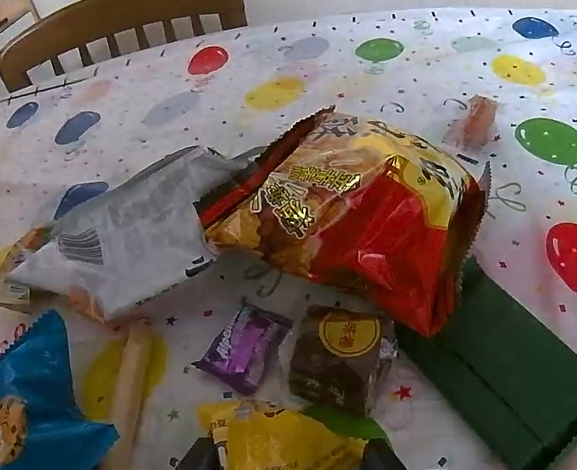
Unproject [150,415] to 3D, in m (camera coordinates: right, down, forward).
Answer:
(-0.054, 0.069, 0.190)

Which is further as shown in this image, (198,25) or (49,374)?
(198,25)

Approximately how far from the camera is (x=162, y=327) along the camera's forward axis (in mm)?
223

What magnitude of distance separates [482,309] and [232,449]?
0.363ft

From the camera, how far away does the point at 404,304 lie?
0.168m

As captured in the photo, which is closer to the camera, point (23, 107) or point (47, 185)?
point (47, 185)

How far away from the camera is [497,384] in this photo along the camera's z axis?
16.0 centimetres

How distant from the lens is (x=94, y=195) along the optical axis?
12.73 inches

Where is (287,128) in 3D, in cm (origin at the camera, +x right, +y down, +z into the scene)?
(-0.1, -6.9, 33.4)

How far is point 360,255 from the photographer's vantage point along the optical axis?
178 mm

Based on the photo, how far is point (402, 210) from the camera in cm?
17.3

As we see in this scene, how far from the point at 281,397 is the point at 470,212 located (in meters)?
0.096

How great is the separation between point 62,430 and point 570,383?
0.174 meters

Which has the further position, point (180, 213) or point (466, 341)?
point (180, 213)

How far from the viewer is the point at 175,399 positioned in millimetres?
193

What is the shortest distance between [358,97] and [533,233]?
0.552 feet

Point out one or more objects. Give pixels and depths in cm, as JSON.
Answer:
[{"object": "grey bag", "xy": [128, 244], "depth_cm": 22.0}]

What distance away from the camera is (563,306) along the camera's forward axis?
0.613ft
